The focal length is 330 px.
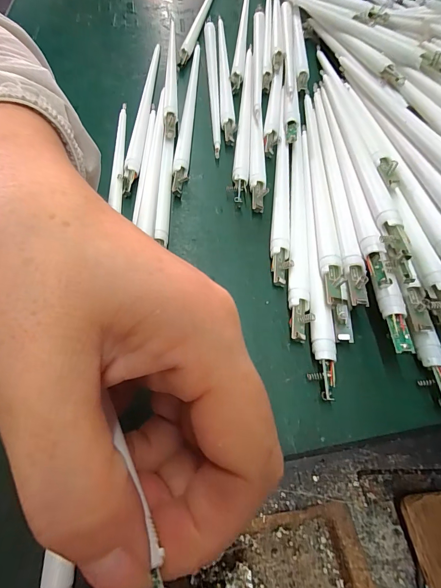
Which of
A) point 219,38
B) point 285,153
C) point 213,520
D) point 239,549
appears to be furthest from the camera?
point 219,38

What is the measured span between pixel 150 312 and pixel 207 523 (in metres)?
0.053

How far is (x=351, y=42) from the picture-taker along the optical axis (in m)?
0.270

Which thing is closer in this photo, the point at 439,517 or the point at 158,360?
the point at 158,360

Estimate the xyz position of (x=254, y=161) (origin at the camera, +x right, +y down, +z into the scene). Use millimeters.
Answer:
(21, -98, 229)

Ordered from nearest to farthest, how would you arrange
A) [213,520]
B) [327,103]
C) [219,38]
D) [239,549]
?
1. [213,520]
2. [239,549]
3. [327,103]
4. [219,38]

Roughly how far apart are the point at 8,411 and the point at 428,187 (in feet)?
0.716

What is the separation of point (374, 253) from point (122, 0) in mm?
422

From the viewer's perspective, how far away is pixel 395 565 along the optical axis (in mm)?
147

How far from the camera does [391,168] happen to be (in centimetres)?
20.5

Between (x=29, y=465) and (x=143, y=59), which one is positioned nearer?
(x=29, y=465)

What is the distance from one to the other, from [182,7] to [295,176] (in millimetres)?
289

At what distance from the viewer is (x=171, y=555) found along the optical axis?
90mm

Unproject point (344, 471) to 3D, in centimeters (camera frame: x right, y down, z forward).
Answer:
(4.9, 7.0, 15.8)

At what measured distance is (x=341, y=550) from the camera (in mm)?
146

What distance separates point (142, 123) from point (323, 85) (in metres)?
0.160

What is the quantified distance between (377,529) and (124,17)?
0.467m

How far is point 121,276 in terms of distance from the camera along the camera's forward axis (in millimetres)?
80

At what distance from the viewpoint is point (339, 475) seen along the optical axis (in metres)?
0.157

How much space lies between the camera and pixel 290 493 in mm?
152

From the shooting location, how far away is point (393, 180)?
0.666 feet

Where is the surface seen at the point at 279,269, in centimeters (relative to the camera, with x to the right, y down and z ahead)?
(3.2, -1.9, 20.2)

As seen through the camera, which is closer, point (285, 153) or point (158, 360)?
point (158, 360)
